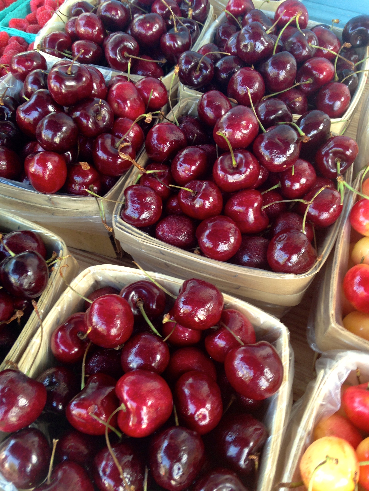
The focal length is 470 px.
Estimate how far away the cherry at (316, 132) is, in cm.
31.3
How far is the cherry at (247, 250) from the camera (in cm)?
27.4
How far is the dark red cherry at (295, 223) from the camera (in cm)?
27.6
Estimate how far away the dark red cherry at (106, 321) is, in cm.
23.8
